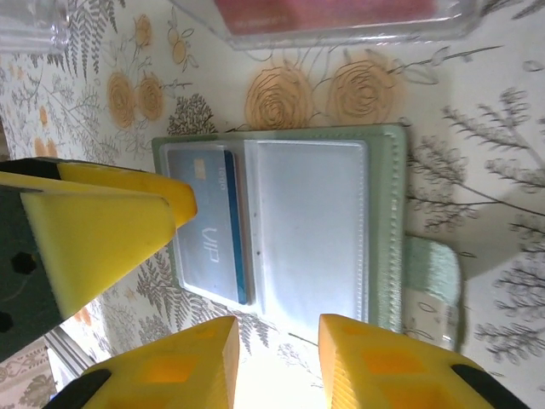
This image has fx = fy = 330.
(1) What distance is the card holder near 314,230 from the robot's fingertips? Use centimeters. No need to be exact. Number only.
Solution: 6
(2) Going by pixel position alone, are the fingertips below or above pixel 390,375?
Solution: above
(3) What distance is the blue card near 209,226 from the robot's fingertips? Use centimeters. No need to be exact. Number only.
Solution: 11
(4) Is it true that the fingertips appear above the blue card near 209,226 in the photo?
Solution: no
